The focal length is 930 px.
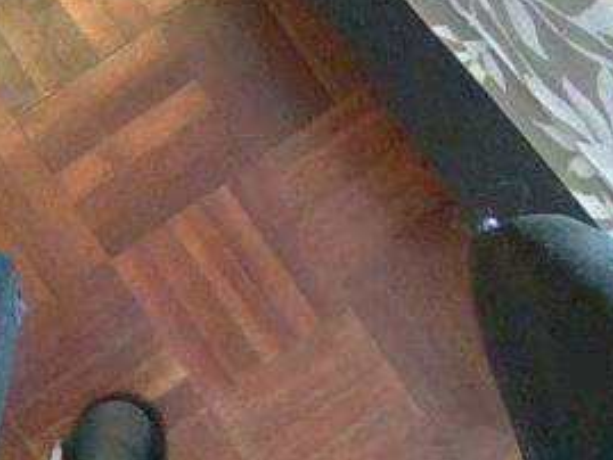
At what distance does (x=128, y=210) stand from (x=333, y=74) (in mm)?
183

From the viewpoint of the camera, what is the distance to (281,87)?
0.683m

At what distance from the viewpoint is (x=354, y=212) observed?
2.247 feet

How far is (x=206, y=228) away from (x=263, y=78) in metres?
0.120

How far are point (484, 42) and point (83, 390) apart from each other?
0.392 meters

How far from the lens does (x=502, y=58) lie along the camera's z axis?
438mm

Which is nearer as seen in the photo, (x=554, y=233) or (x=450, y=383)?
(x=554, y=233)

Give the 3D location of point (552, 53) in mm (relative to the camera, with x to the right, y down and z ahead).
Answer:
(104, -75, 399)

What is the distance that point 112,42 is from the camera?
26.61 inches

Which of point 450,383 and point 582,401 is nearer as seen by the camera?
point 582,401

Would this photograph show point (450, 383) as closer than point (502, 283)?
No

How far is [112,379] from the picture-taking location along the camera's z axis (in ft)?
2.191

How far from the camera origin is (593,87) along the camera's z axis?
15.45 inches

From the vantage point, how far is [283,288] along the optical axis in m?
0.680

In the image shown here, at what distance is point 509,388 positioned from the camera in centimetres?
9.8

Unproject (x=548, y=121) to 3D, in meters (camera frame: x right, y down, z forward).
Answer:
(0.114, -0.052, 0.447)

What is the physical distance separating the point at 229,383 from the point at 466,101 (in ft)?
0.928

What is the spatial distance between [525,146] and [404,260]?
0.711 feet

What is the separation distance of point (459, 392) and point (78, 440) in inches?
11.06

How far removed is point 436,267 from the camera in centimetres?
68.9

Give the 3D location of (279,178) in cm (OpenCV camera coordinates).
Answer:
(-2.2, -3.8, 68.2)
